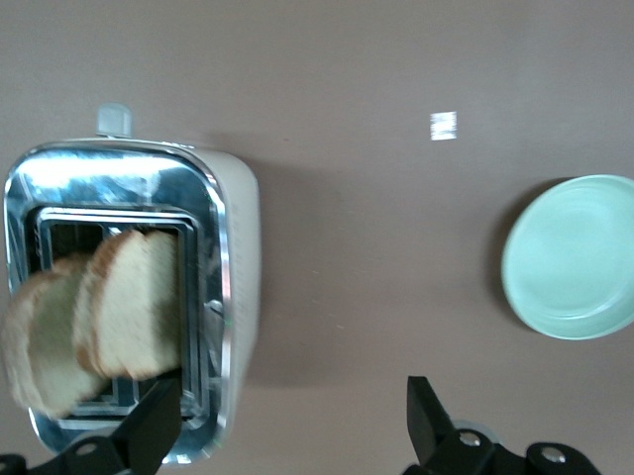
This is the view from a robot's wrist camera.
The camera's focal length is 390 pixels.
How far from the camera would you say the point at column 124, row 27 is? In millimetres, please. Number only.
399
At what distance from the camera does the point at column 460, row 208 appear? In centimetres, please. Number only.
45.1
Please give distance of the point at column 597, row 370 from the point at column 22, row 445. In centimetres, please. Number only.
75.2
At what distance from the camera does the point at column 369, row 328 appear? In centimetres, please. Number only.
47.6
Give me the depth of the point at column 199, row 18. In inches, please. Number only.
15.8
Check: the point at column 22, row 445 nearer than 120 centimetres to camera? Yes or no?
Yes
